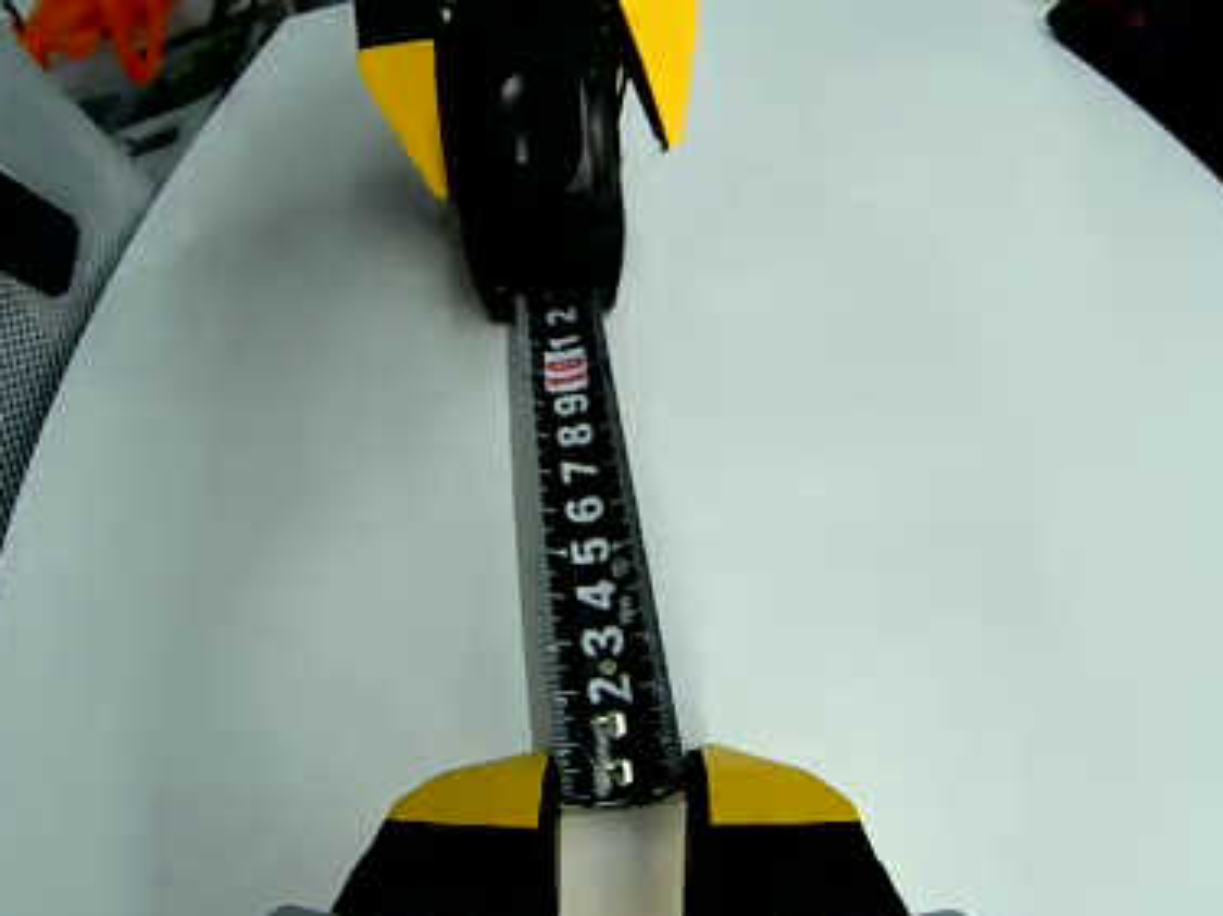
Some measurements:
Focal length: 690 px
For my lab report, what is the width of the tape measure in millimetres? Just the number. 23
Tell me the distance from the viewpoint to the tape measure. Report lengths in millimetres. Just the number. 118
